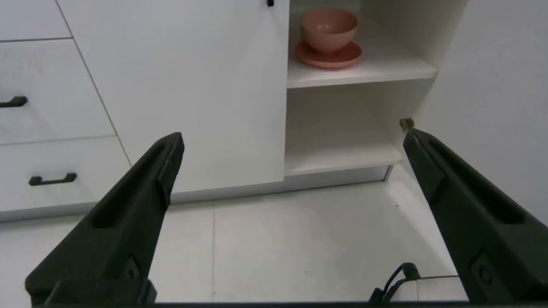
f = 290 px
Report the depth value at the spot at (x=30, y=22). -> 19.7 in
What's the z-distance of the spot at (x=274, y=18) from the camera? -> 21.9 in
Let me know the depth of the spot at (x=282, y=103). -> 26.6 in
